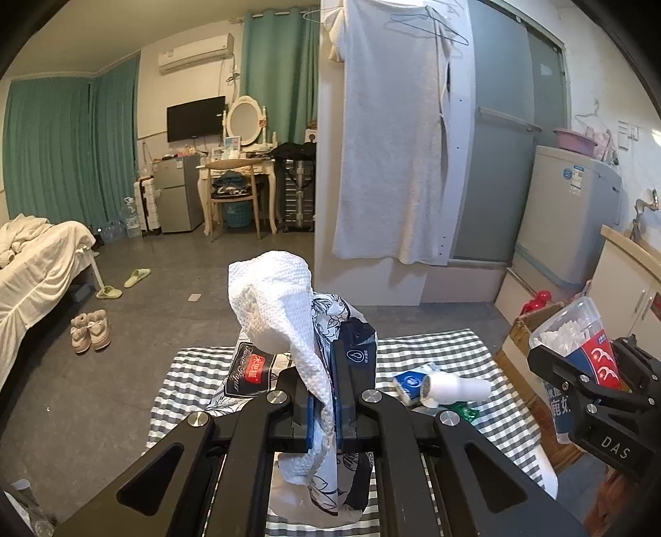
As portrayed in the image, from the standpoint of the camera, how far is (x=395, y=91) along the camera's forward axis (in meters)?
0.798

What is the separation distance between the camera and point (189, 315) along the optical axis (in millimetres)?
1258

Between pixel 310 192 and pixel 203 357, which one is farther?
pixel 310 192

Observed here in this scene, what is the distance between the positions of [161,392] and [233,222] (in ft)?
7.659

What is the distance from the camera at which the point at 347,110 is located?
0.823 meters

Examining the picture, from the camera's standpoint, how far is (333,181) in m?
1.014

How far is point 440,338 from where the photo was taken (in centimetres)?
43.2

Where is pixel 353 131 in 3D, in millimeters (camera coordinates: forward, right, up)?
(877, 127, 602)

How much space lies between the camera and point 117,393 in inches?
30.07

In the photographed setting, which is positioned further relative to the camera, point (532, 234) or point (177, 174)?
point (177, 174)

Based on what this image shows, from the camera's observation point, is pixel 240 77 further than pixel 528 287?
Yes

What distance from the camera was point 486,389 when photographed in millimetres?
266

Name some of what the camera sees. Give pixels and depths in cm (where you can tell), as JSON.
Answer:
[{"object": "jar", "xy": [578, 351]}, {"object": "washing machine", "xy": [569, 215]}, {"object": "soft tissue pack", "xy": [351, 351]}, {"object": "checked tablecloth", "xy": [434, 343], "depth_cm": 42.2}, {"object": "white bottle", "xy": [454, 388], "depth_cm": 26.7}, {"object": "blue-and-white packet", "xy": [407, 381], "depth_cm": 33.4}]

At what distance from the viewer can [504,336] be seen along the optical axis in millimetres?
1144

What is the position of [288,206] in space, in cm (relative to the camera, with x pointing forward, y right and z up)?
(223.9, -29.8, 69.8)

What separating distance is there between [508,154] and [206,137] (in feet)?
8.768

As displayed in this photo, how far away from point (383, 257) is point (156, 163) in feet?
7.842

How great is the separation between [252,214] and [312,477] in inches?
101.97
